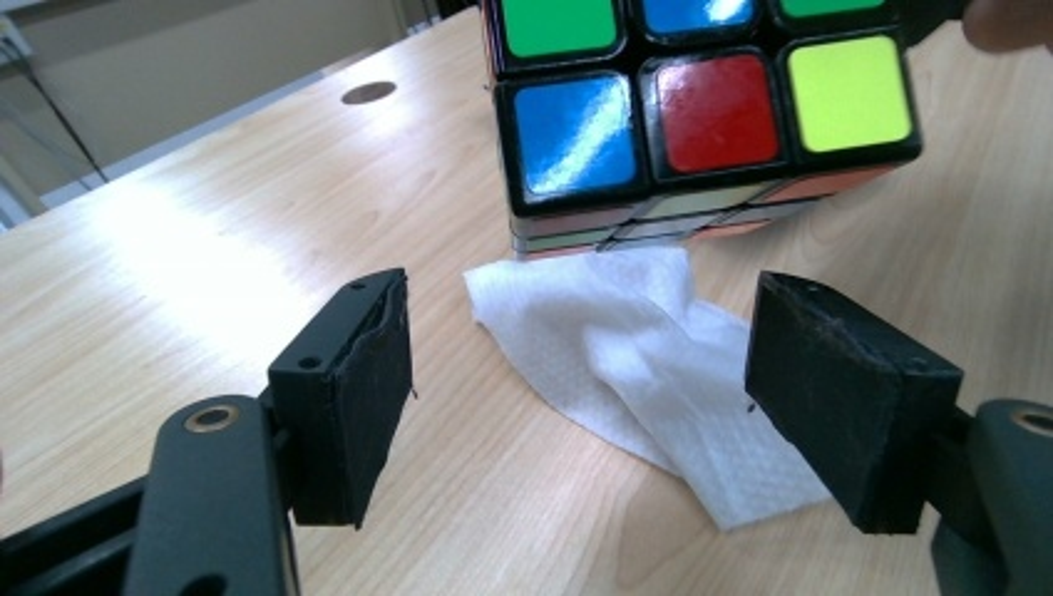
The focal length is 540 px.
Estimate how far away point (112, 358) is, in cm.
25.3
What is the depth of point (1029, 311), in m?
0.195
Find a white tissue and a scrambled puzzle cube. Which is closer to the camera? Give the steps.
White tissue: at (624, 348), depth ≈ 21.1 cm
Scrambled puzzle cube: at (696, 112), depth ≈ 8.9 cm
Depths: 8.9 < 21.1
Closer: scrambled puzzle cube
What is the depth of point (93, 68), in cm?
120.8
